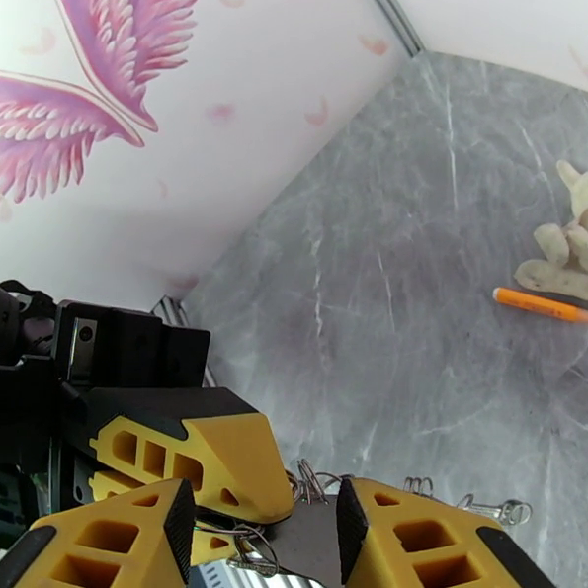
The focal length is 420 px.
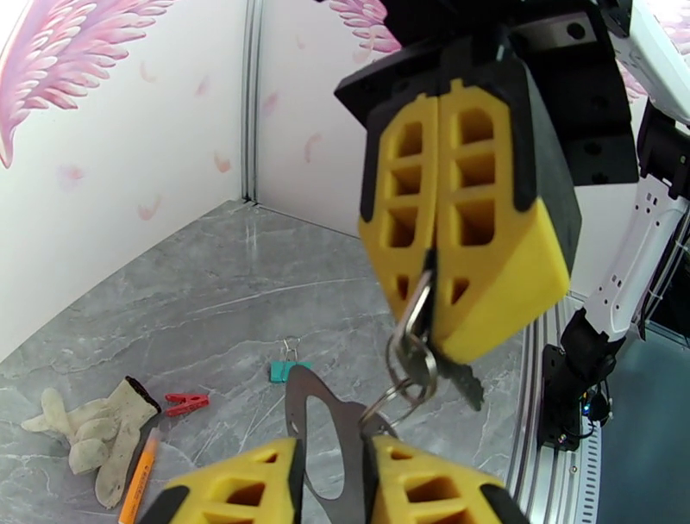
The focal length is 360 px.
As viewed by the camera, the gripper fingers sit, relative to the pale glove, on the right.
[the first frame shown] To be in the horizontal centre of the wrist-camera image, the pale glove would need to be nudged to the left.
